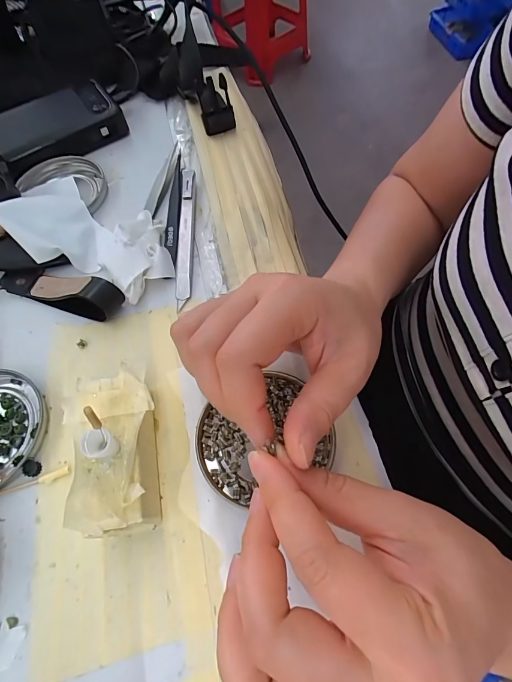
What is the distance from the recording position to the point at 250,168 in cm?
31.2

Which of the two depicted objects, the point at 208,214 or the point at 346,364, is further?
the point at 208,214

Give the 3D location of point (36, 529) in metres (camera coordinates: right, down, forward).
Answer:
(-0.124, 0.107, 0.197)

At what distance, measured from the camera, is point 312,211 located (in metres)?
1.380

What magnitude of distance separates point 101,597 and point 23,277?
224mm

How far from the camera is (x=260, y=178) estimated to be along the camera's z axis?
30.5 centimetres

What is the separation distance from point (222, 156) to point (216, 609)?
1.096 feet

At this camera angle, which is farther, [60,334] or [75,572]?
[60,334]

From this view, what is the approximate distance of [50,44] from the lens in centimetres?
37.0

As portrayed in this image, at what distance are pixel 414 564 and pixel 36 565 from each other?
0.632 feet

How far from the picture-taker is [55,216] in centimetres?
28.2

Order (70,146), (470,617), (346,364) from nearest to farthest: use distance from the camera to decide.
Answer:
(470,617), (346,364), (70,146)

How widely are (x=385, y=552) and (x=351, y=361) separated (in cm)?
7.7

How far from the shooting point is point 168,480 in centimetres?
20.5

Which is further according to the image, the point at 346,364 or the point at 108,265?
the point at 108,265

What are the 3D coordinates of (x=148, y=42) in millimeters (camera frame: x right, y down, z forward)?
(-115, -317, 370)

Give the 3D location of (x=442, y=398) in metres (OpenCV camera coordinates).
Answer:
(0.147, 0.045, 0.273)

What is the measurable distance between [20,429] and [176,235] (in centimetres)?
17.6

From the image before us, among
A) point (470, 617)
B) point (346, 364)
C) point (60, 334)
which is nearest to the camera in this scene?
point (470, 617)

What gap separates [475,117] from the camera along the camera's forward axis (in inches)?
8.78

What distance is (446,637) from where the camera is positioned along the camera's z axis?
10.3 centimetres

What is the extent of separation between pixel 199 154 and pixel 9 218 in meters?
0.167

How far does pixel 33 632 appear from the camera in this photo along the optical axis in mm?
177
